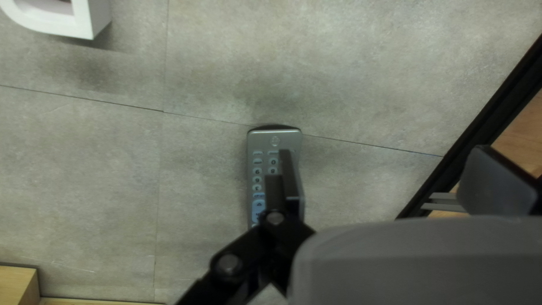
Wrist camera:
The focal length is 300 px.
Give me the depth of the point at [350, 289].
67 millimeters.
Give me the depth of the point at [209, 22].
222 millimeters.
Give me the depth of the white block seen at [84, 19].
175 millimeters.
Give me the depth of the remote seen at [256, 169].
288 millimeters.
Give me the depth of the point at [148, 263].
423 millimeters.
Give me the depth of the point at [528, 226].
80 millimeters.
